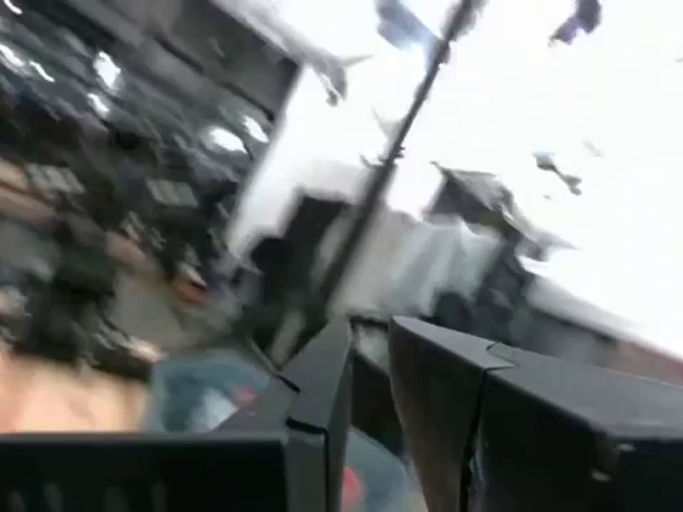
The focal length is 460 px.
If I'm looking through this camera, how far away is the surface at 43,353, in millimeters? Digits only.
617
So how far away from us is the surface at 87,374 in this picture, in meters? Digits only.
0.635
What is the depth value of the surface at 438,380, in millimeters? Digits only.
69
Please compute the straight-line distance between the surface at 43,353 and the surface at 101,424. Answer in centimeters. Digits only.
16.0
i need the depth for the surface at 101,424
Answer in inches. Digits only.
21.3
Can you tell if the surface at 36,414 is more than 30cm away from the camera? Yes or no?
Yes
